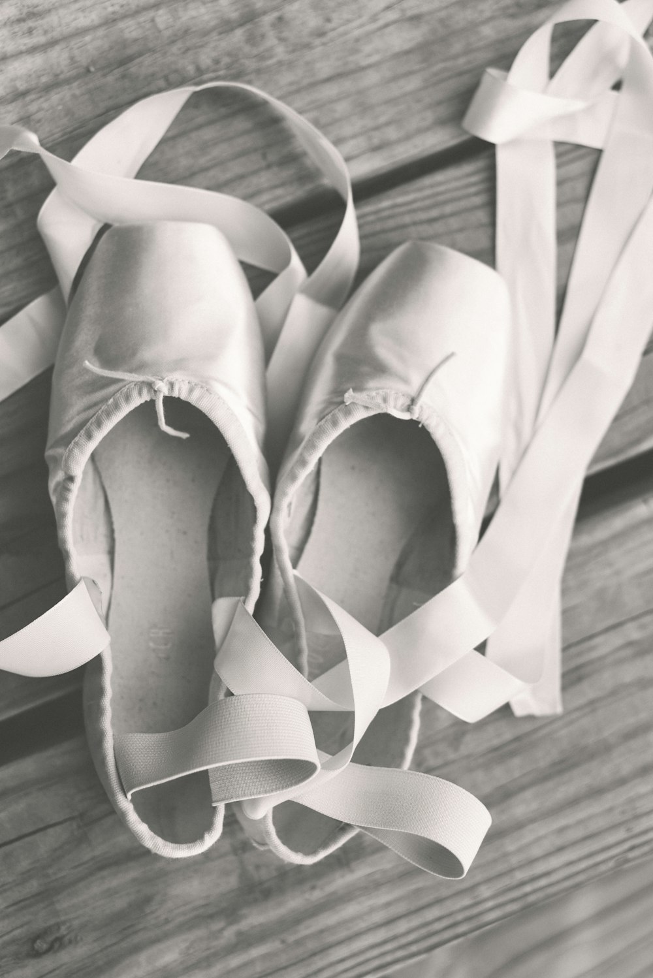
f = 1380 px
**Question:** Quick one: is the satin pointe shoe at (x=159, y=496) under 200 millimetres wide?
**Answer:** Yes

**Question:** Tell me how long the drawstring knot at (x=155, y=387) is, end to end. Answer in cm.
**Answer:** 4.4

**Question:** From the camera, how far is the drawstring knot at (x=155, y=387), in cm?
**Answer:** 47.5

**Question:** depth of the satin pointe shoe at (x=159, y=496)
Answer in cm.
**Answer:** 52.5

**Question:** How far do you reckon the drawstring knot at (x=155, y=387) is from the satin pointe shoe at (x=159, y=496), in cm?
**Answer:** 6.3

